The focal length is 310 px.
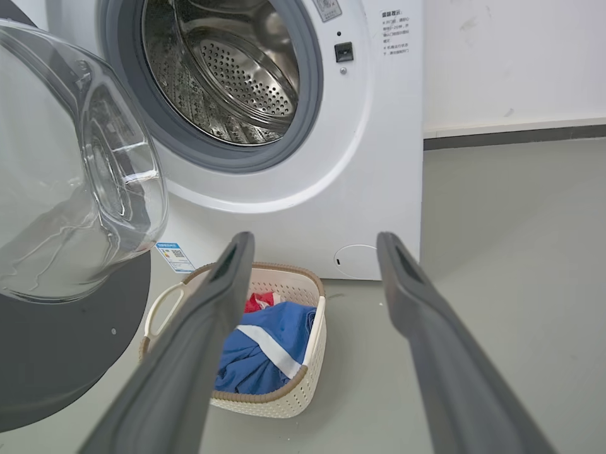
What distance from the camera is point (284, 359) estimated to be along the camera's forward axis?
1.601 feet

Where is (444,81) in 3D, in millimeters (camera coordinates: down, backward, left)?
(-428, -891, -414)

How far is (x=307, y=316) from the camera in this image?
0.515 meters

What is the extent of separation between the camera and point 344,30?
0.372m

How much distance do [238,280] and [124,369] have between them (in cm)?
72.2

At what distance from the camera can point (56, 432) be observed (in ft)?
1.966

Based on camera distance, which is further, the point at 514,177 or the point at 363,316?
the point at 514,177

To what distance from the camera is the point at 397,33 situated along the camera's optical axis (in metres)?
0.346

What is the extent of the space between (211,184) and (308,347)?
34.6 cm

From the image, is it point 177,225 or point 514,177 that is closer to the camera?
point 177,225

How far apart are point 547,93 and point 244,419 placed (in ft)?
3.686

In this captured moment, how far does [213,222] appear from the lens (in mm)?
643

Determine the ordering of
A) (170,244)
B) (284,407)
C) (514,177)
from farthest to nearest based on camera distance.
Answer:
(514,177) → (170,244) → (284,407)

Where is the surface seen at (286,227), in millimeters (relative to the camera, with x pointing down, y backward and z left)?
(0, -604, 33)

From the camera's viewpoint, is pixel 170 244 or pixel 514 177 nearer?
pixel 170 244

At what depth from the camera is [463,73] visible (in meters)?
0.867

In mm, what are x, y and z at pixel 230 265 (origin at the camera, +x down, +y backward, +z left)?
(11, -93, 22)

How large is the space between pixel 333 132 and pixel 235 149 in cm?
19.1

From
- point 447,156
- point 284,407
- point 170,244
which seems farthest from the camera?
point 447,156

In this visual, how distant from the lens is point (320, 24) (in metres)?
0.375

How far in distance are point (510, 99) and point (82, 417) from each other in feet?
4.328

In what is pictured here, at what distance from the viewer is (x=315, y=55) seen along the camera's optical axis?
401 millimetres

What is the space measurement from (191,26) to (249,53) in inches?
6.14
